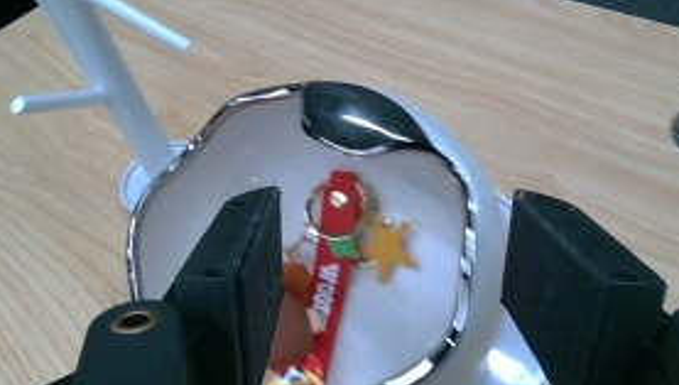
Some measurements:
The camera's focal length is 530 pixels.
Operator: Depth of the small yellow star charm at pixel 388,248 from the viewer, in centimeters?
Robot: Around 23.6 cm
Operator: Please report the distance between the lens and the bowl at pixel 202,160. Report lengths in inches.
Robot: Around 8.5 in
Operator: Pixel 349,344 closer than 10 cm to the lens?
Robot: No
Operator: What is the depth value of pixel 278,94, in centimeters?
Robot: Around 20.0 cm
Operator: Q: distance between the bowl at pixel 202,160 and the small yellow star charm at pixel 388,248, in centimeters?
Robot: Around 8.8 cm
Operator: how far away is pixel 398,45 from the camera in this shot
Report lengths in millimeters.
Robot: Around 382 mm
